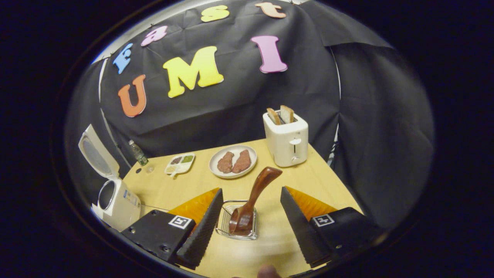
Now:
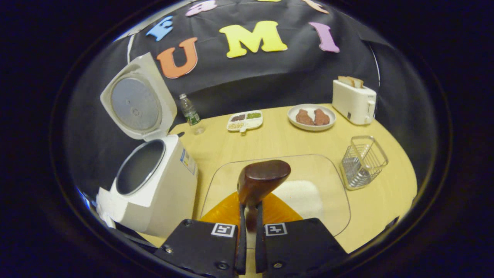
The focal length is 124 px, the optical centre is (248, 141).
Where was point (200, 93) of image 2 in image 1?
[152, 133]
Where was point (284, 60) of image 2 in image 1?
[221, 94]
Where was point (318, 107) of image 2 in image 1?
[246, 148]
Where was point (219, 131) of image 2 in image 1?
[161, 172]
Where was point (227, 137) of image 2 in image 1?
[164, 178]
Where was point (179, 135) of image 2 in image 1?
[137, 171]
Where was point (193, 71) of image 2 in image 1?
[144, 111]
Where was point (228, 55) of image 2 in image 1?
[169, 94]
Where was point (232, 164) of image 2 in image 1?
[160, 203]
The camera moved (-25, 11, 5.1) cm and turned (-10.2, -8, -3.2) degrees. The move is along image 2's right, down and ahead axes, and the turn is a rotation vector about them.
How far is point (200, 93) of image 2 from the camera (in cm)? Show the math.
In image 1: (152, 133)
Lens distortion: too large to triangulate
Depth by eye ≈ 66.9 cm
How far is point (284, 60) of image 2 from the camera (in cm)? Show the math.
In image 1: (221, 94)
Lens distortion: too large to triangulate
Depth by eye ≈ 53.1 cm
